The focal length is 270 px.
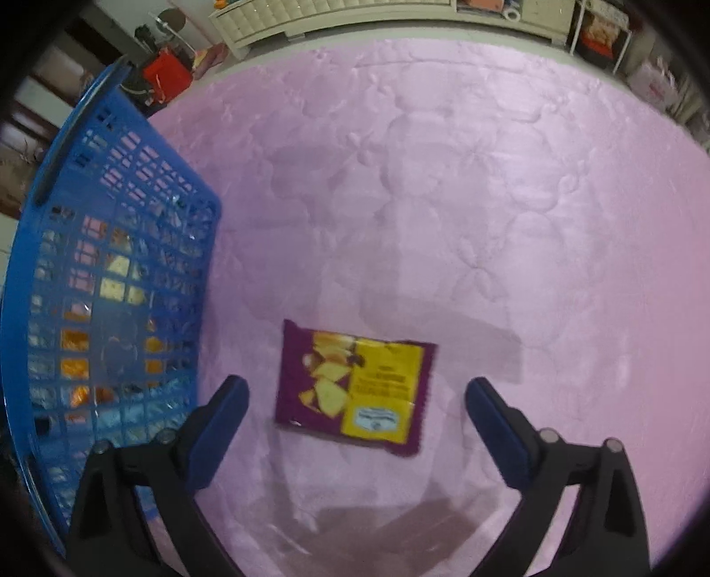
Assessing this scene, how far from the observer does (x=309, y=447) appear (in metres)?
0.13

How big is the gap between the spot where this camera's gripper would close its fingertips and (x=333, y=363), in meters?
0.01

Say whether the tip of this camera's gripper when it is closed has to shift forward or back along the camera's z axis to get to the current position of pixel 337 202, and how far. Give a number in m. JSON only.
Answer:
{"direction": "forward", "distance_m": 0.030}

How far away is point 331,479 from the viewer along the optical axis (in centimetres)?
12.2

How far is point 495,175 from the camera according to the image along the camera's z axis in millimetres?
142

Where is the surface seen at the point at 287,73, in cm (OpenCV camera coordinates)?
(-7.5, -24.2, 20.8)

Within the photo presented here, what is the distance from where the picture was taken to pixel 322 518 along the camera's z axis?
0.12 metres

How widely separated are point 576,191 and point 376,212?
0.451 ft

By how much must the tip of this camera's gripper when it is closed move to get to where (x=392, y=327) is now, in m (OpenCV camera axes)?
(0.016, -0.023, 0.007)

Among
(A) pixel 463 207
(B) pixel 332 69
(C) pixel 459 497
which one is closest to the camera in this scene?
(C) pixel 459 497

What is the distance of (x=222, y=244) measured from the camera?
0.17 metres

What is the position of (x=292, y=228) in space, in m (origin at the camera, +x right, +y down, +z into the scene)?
(-0.041, -0.044, 0.161)

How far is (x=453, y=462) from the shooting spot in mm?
112

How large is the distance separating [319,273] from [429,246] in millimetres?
63

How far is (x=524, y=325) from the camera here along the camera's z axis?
12.3cm

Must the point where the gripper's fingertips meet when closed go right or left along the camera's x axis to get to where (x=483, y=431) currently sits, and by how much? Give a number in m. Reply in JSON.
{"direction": "right", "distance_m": 0.047}

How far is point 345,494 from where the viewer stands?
0.12m

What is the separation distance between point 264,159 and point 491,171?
0.16m

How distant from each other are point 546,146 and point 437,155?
0.09m

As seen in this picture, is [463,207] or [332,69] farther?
[332,69]

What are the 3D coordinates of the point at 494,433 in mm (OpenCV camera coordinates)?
(49, 48, 80)

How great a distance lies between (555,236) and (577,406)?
100 millimetres

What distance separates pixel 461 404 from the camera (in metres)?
0.12

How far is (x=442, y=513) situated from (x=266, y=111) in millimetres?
325

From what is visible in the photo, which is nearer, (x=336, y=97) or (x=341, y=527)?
(x=341, y=527)

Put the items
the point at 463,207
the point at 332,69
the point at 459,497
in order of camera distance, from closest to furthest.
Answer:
the point at 459,497 < the point at 463,207 < the point at 332,69
